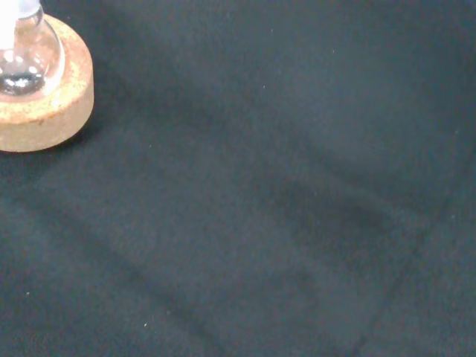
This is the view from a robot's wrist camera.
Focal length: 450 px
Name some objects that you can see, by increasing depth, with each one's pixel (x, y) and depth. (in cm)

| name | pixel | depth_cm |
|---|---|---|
| clear glass flask | [32, 54] | 22.4 |
| round cork stand | [47, 122] | 23.5 |

